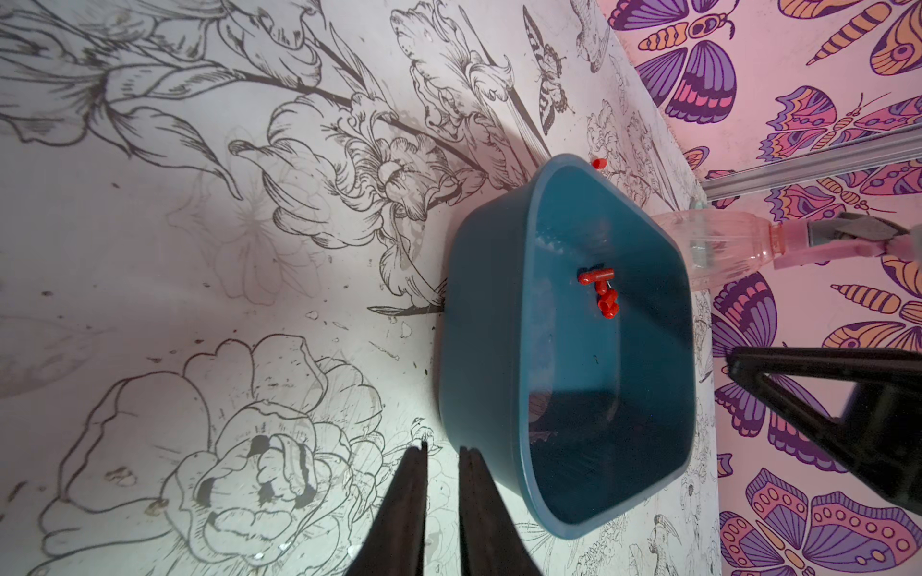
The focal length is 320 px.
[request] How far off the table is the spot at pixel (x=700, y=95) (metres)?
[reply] 0.044
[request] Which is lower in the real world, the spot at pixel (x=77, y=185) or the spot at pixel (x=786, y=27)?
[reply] spot at pixel (x=77, y=185)
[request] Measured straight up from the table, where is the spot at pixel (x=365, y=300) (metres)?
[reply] 0.000
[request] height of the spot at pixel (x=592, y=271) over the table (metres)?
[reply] 0.016
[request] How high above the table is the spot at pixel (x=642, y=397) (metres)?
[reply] 0.036
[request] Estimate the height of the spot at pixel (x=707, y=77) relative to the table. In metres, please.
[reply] 0.058
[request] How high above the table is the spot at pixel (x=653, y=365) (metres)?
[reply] 0.044
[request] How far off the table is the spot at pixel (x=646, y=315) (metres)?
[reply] 0.040
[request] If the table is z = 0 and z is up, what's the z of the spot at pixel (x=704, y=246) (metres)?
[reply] 0.070
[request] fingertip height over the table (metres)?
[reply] 0.067
